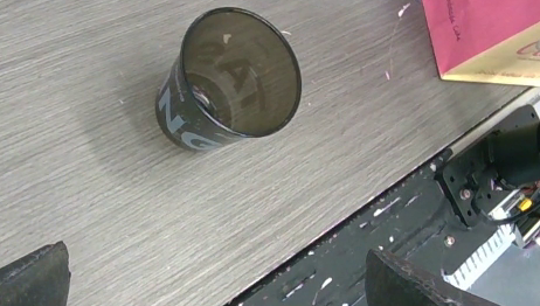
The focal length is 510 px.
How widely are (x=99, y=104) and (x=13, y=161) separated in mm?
76

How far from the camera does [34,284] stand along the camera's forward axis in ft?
0.38

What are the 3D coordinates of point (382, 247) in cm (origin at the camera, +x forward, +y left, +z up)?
(47.8, -10.5, -8.9)

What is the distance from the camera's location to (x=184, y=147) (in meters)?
0.39

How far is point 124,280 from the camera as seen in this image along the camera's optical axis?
346 millimetres

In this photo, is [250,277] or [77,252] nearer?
[77,252]

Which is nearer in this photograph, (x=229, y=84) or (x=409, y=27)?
(x=229, y=84)

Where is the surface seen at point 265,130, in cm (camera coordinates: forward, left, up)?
(33.7, 0.3, 1.4)

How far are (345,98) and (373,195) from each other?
97 millimetres

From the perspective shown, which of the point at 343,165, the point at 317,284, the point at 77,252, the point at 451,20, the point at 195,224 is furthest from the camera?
the point at 451,20

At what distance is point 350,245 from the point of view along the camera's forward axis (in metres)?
0.46

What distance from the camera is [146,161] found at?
378 mm

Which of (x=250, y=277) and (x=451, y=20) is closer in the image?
(x=250, y=277)

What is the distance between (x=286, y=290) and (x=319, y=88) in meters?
0.19

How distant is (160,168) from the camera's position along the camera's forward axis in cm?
38.2

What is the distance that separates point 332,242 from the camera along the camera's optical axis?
449 mm

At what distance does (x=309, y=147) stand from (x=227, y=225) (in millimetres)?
112

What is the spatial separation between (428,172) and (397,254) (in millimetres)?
99

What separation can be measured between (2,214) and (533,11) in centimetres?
48.2

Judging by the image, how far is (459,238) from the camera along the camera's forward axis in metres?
0.53

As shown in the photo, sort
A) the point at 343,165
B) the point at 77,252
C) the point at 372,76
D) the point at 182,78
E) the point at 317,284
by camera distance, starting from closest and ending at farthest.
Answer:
1. the point at 182,78
2. the point at 77,252
3. the point at 317,284
4. the point at 343,165
5. the point at 372,76

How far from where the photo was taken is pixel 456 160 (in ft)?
1.80

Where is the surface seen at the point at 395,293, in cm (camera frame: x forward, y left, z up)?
(12.3, -3.0, -3.4)
